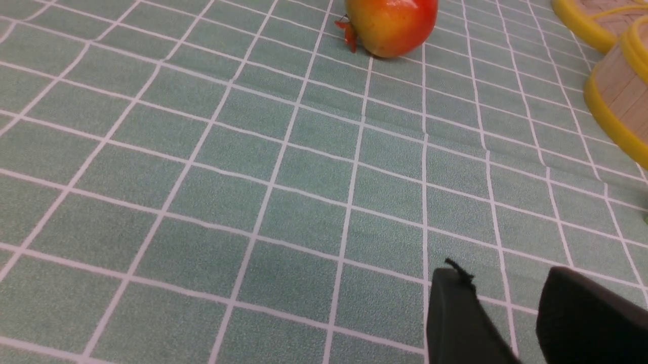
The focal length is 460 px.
Find the distance between the spot at pixel 184,104 and the camera. Round it. ~29 cm
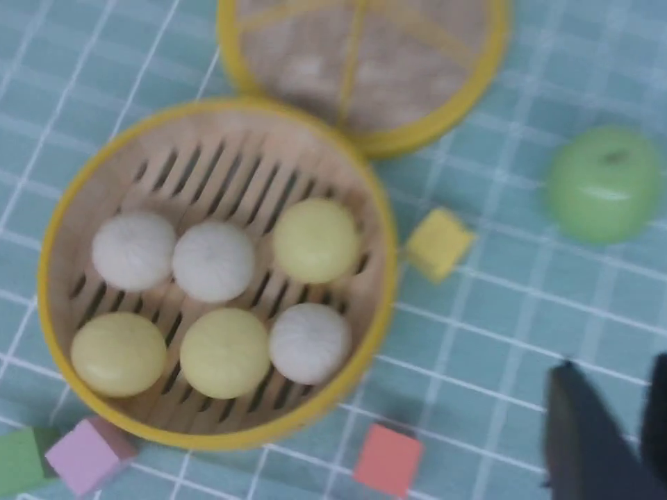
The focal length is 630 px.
Find the distance between the spot at pixel 651,138 and the camera. Round it. ~50 cm
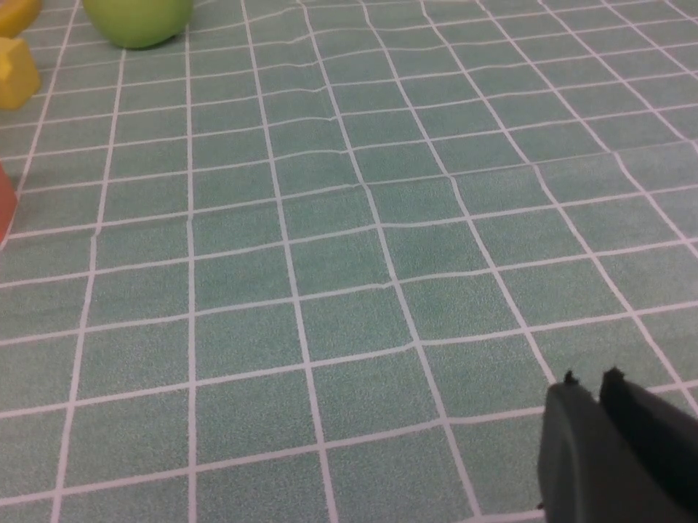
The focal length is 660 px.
Find the distance between the spot at pixel 533,462 and the camera. Round it. ~24 cm
